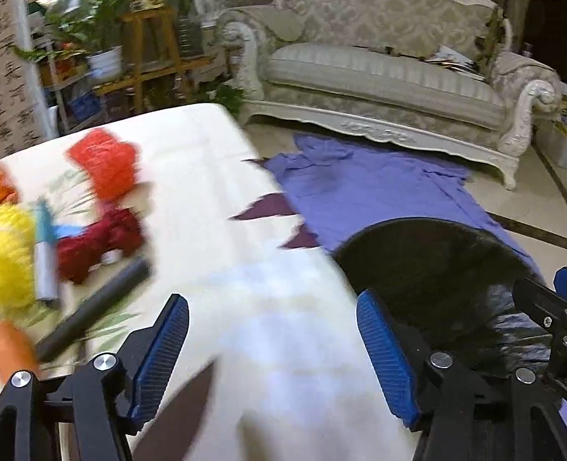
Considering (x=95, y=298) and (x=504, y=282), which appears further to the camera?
(x=504, y=282)

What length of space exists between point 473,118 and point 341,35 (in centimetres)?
102.9

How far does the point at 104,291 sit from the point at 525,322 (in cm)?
37.9

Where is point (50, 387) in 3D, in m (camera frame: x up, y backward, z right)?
(-0.046, -0.063, -0.066)

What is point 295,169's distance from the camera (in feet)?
4.618

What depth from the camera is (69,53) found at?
1.037 metres

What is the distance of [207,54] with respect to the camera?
4.243ft

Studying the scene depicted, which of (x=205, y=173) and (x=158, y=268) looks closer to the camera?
(x=158, y=268)

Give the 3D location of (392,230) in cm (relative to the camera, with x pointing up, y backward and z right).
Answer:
(-0.1, -32.2, 11.7)

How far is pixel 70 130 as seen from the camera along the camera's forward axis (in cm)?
119.3

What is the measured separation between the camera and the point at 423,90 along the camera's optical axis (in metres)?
1.256

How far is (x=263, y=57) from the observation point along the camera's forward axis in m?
1.466

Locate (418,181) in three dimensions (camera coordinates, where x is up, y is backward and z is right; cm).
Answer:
(22.3, -135.6, 63.5)

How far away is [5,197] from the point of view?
0.182m

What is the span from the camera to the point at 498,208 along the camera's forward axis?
4.059ft

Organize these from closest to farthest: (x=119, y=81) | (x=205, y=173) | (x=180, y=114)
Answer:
(x=205, y=173)
(x=180, y=114)
(x=119, y=81)

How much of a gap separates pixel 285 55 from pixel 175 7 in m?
0.615

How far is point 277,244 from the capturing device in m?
0.199

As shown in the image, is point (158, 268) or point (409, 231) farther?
point (409, 231)

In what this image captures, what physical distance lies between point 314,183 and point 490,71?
125.4 cm

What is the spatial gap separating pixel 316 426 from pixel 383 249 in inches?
9.20

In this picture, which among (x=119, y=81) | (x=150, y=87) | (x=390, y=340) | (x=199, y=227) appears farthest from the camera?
(x=150, y=87)

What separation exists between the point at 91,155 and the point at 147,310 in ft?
0.455
